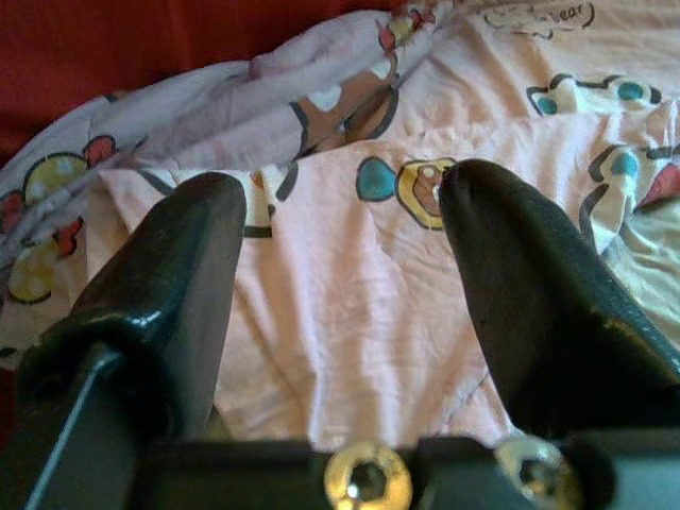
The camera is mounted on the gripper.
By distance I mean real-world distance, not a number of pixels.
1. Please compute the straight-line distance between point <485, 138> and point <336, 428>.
22.9cm.
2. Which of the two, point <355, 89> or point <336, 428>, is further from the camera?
Point <355, 89>.
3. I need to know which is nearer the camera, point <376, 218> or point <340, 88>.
Point <376, 218>.
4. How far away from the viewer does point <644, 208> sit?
32.9cm.
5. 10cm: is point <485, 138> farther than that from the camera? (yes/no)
Yes.
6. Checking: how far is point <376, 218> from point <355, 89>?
13.4cm.
